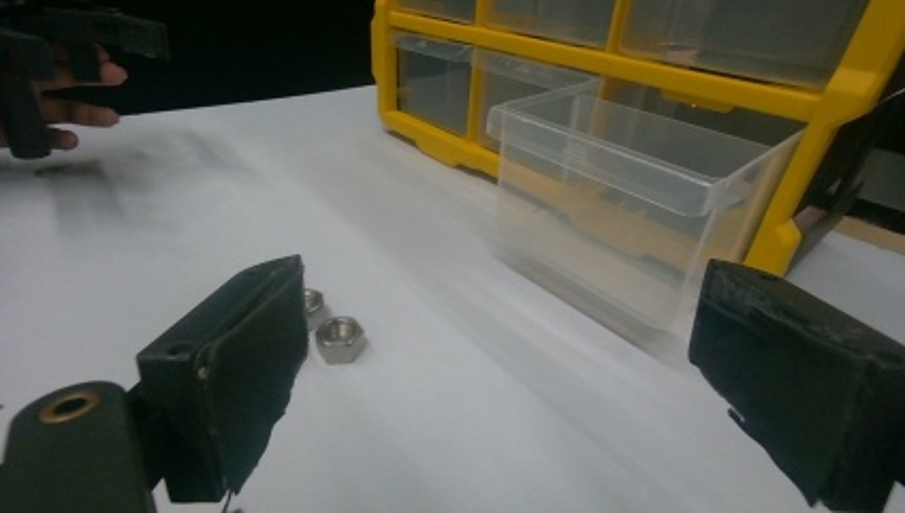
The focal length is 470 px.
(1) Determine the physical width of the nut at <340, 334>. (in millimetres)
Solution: 22
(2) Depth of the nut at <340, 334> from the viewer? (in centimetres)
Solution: 23.0
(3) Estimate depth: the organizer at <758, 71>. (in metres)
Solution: 0.236
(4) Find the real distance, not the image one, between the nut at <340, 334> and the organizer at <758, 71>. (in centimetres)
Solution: 25.1
